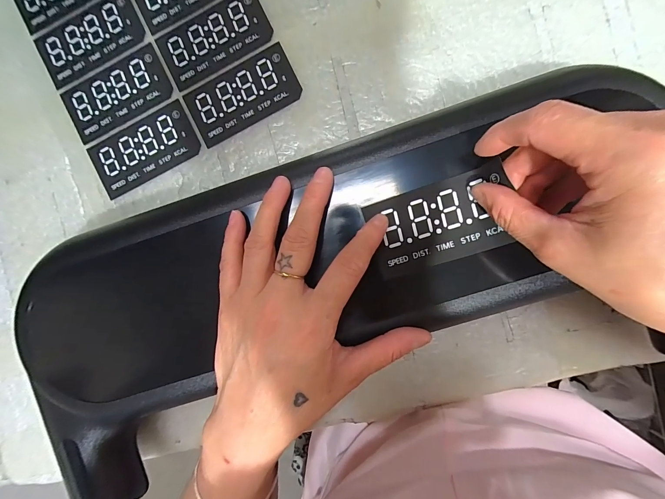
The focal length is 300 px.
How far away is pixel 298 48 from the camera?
24.1 cm

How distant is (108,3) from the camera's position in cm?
25.3

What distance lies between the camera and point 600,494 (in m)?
0.129

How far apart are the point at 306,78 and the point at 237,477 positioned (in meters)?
0.279

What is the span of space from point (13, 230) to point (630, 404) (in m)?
1.110

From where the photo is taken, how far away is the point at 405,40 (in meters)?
0.235

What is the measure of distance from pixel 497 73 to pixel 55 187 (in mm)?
380

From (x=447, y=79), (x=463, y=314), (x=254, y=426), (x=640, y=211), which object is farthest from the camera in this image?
(x=447, y=79)

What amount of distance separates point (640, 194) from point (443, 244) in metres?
0.093

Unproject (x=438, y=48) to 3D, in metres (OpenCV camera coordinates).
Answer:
(0.083, -0.158, 0.234)

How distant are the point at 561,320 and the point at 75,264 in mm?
357

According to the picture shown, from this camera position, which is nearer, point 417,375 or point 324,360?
point 324,360

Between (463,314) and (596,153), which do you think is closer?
(596,153)

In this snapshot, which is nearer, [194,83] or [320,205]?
[320,205]

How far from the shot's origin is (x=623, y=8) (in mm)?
221

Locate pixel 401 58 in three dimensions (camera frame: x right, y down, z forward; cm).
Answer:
(5.5, -15.1, 23.6)

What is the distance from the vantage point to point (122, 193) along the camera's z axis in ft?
0.849

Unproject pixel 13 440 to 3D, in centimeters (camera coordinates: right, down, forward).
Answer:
(-28.9, 17.4, 27.1)

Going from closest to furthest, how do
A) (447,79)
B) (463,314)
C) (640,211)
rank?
(640,211), (463,314), (447,79)

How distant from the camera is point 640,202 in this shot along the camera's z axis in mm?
107

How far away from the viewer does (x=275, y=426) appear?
163 millimetres

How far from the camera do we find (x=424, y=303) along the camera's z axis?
0.192 m

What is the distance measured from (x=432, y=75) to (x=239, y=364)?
24.9 cm
